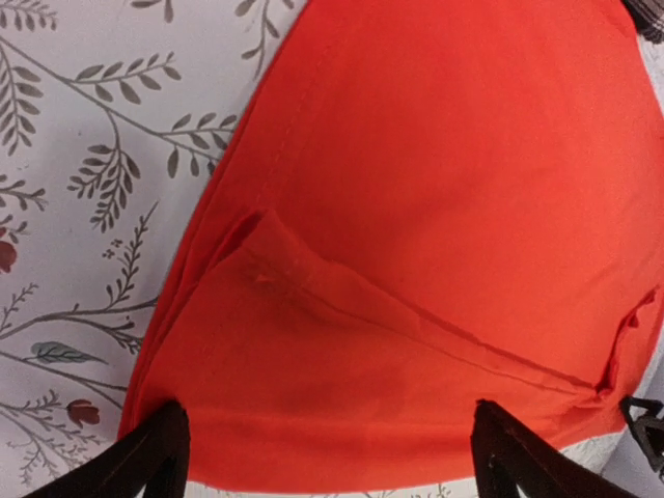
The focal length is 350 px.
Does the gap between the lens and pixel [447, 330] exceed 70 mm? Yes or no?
Yes
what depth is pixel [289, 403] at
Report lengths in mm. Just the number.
115
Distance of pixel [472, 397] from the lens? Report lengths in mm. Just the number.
157
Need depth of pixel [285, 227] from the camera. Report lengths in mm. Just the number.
100
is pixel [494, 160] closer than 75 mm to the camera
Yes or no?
No
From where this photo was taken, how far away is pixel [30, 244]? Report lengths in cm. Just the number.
7.3
